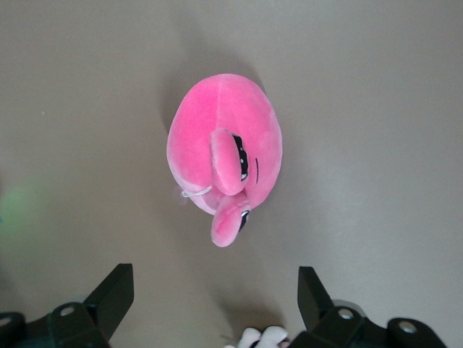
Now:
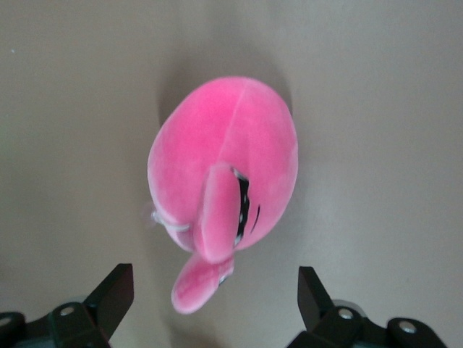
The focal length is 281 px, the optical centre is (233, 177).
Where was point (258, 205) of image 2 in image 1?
[255, 158]
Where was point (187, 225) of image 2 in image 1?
[208, 187]
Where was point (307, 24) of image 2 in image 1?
[254, 22]
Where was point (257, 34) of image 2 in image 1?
[220, 41]
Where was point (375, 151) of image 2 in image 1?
[337, 100]
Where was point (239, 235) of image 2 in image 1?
[244, 174]
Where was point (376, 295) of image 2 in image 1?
[384, 220]
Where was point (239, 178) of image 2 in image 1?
[233, 135]
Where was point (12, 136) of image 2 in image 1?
[57, 180]
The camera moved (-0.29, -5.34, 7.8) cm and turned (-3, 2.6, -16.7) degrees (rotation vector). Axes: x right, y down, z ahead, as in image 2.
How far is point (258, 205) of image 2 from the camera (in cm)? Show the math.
Same point in image 1: (255, 158)
Lens distortion: small
Corrected for the turn = (255, 158) rotated by (3, -2.6, 16.7) degrees = (249, 149)
Shift in y = 149 - 205 = -56 px
Pixels from centre = 149 - 177 = -28 px
Depth = (focal length × move down - pixels from centre × move ahead) / shift = (281 × (-5.34) - (-28) × 7.8) / (-56) = (-1500.54 - (-218.4)) / (-56) = -1282.14 / (-56) = 22.9 cm
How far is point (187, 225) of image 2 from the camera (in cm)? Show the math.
Same point in image 1: (208, 187)
Lens distortion: small
Corrected for the turn = (208, 187) rotated by (3, -2.6, 16.7) degrees = (196, 163)
Shift in y = 163 - 225 = -62 px
Pixels from centre = 163 - 177 = -14 px
Depth = (focal length × move down - pixels from centre × move ahead) / shift = (281 × (-5.34) - (-14) × 7.8) / (-62) = (-1500.54 - (-109.2)) / (-62) = -1391.34 / (-62) = 22.4 cm
